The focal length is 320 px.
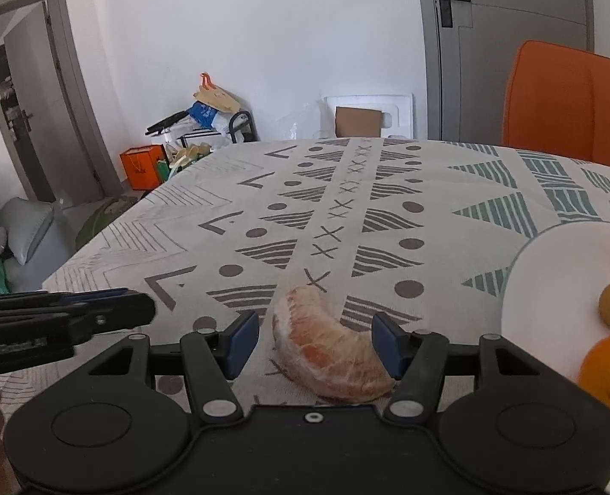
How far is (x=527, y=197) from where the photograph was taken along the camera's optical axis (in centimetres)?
24.4

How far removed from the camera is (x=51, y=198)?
251.4cm

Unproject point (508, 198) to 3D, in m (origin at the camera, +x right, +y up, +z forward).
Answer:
(0.187, 0.044, 0.248)

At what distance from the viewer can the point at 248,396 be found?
155 mm

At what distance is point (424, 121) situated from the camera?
4.681 ft

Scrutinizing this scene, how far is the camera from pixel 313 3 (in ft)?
4.060

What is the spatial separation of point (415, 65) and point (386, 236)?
1426mm

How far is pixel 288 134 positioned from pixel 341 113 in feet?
0.971

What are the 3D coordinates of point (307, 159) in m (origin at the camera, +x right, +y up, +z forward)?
(0.002, 0.109, 0.382)

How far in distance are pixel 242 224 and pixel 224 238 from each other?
0.078 feet

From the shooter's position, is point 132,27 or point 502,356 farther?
point 132,27

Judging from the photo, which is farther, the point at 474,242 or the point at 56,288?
the point at 56,288

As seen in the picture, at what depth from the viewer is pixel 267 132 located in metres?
1.802

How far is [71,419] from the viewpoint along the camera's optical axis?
4.3cm

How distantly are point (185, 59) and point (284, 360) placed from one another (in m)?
2.083

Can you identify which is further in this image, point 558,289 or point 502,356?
point 558,289

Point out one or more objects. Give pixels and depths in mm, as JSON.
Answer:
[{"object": "wide white plate", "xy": [562, 266], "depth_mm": 146}]

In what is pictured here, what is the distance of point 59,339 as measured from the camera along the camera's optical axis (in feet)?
0.328
